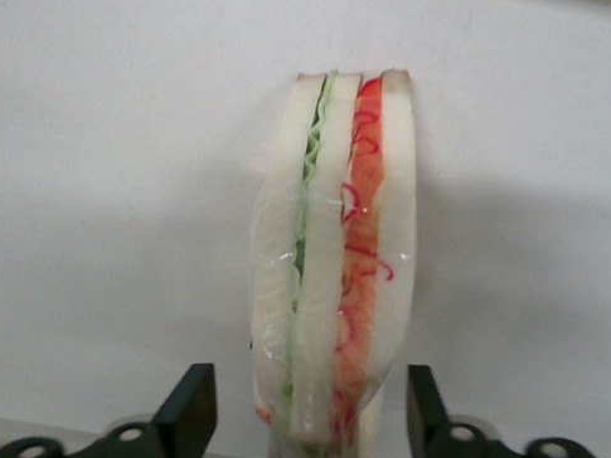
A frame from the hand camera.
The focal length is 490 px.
Q: the move, not forward, that aims the claw at the sandwich near (334, 258)? Round it.
A: 0 inches to the right, 2 inches up.
